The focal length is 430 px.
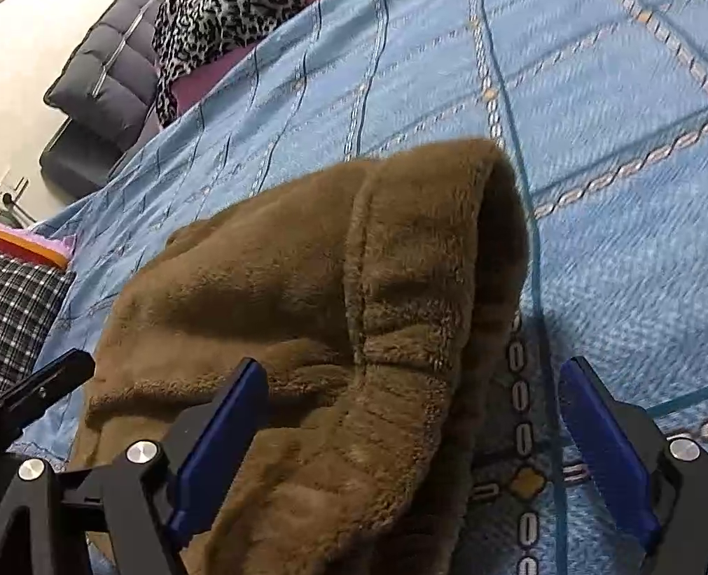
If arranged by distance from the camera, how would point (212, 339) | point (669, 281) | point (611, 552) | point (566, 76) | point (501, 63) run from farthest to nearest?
point (501, 63)
point (566, 76)
point (212, 339)
point (669, 281)
point (611, 552)

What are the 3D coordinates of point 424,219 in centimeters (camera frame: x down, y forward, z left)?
(-1.9, 11.6, -1.9)

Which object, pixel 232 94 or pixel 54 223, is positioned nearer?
pixel 232 94

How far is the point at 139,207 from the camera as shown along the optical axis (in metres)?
0.740

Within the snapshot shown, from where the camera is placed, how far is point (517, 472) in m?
0.134

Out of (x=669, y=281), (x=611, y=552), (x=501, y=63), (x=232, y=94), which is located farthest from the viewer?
(x=232, y=94)

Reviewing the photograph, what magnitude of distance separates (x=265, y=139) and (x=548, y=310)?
446mm

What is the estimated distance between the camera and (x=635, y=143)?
0.170m

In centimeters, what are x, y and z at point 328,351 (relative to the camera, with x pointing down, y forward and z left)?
(2.2, 14.5, 0.9)

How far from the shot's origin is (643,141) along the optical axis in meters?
0.167

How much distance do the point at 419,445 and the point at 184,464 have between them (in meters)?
0.057

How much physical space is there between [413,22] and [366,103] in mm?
146

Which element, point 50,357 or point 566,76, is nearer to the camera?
point 566,76

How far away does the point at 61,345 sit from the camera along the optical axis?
67.5 cm

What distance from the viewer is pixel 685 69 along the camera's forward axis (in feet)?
0.536

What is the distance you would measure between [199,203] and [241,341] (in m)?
0.434

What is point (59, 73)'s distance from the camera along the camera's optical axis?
140.0cm

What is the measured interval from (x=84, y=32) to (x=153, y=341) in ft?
7.387

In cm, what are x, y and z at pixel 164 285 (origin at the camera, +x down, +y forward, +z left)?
(0.0, 20.3, 9.6)

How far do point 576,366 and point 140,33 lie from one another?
2.177m

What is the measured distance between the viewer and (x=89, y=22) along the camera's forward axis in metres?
1.596

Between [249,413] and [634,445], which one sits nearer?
[634,445]

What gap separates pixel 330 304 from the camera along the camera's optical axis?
0.142 metres
